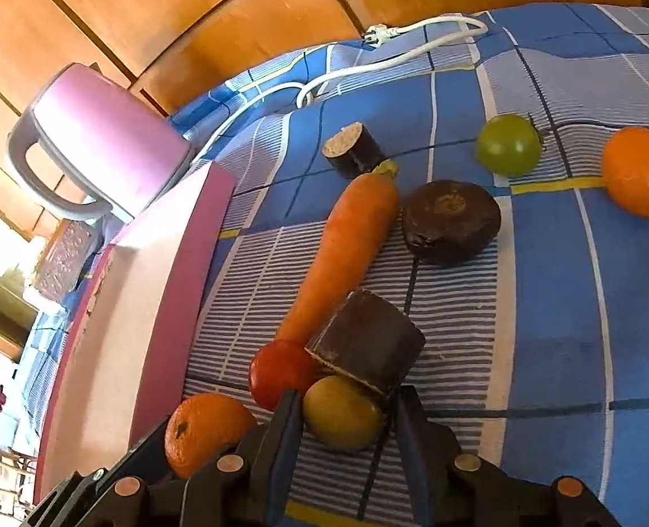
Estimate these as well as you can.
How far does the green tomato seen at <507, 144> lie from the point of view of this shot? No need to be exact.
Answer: about 14 cm
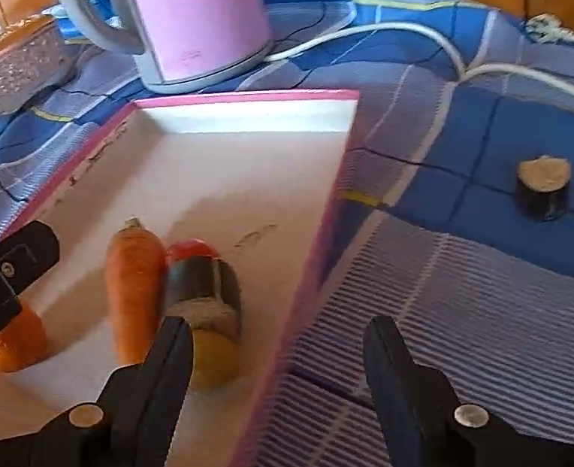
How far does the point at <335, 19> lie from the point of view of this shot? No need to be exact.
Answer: about 49 cm
